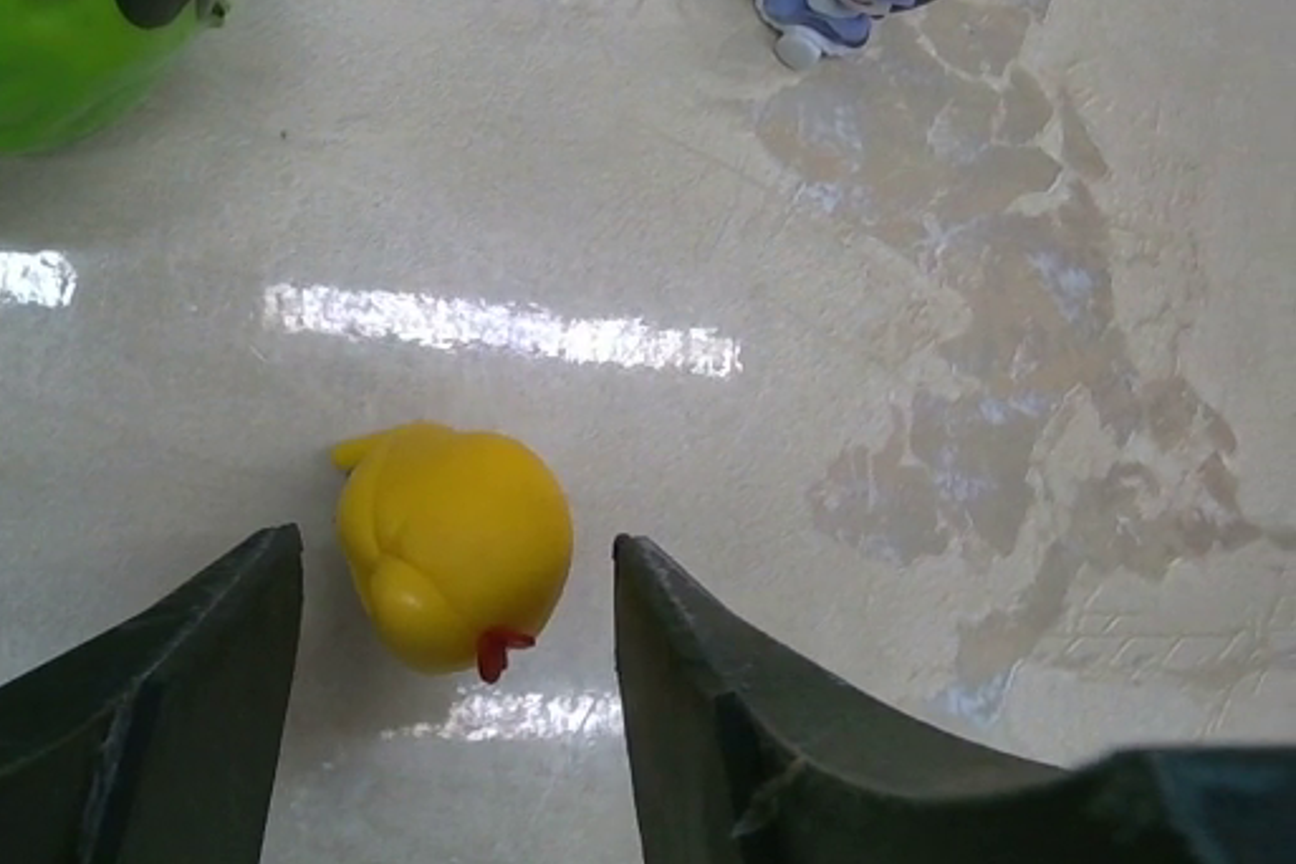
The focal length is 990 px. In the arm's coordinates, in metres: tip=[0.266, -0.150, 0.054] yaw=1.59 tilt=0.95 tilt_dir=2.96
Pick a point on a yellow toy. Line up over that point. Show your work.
Yellow toy: pixel (456, 516)
Spot straight below the gripper: (454, 559)
Error right in the image ≈ -0.002 m
Error up in the image ≈ 0.007 m
Image right, in the arm's axes = (cos(yaw), sin(yaw)) = (cos(1.59), sin(1.59)) = (-0.019, 1.000)
Image up, in the arm's axes = (-sin(yaw), cos(yaw)) = (-1.000, -0.019)
Move = error right × image right + error up × image up = -0.002 × (-0.019, 1.000) + 0.007 × (-1.000, -0.019) = (-0.007, -0.002) m
Target = tip + move = (0.266, -0.150) + (-0.007, -0.002) = (0.259, -0.152) m
Distance to move = √((-0.007)² + (-0.002)²) = 0.007 m
Already lined up (within 0.02 m)? 0.007 < 0.02, so yes
